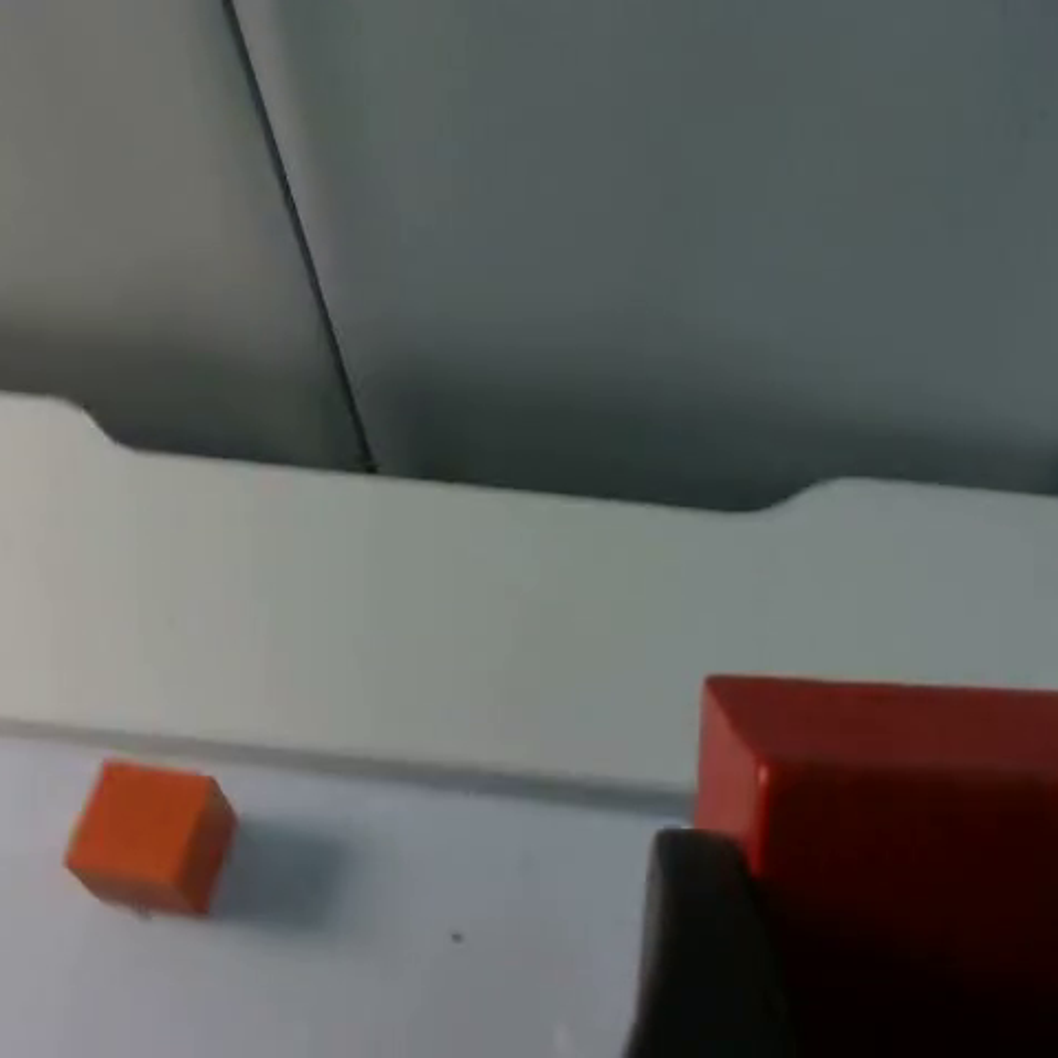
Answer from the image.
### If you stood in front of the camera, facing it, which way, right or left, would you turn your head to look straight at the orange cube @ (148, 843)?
right

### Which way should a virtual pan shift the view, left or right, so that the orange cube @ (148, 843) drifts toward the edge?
right

